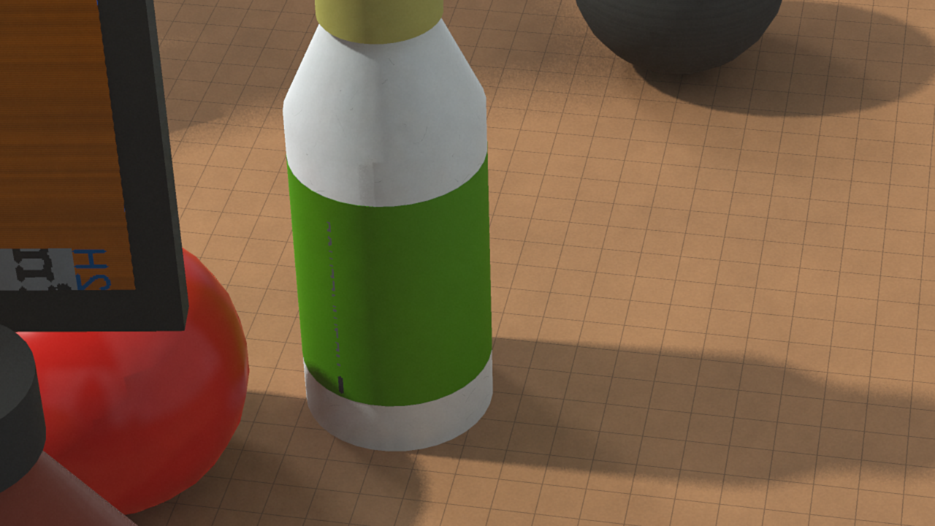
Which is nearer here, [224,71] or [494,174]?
[494,174]

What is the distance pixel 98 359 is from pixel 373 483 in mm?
86

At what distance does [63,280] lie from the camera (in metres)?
0.50

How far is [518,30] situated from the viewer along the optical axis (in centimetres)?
78.9

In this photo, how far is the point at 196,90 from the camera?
30.15 inches

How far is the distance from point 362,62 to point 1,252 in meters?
0.11

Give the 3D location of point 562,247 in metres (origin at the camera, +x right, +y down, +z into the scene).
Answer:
(0.027, -0.004, 0.696)

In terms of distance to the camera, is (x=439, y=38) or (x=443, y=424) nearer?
(x=439, y=38)

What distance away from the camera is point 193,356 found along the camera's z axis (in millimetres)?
579

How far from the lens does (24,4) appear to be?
45.9 centimetres

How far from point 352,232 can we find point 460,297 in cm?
3.6

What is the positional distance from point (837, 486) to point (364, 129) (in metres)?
0.15

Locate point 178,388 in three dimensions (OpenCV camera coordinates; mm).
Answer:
(-67, 29, 576)

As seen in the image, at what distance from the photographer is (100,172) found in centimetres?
48.1

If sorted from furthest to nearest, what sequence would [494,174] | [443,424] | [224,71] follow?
[224,71]
[494,174]
[443,424]

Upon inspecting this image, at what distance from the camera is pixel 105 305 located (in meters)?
0.50

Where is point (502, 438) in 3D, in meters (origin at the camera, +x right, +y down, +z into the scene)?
(0.009, 0.045, 0.631)

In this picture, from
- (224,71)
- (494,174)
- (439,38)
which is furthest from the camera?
(224,71)

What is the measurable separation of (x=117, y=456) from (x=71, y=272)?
0.09m

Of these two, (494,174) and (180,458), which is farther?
(494,174)

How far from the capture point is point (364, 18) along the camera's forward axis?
0.56 m

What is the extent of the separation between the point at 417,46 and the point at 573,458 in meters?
0.12

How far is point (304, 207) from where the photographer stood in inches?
23.40
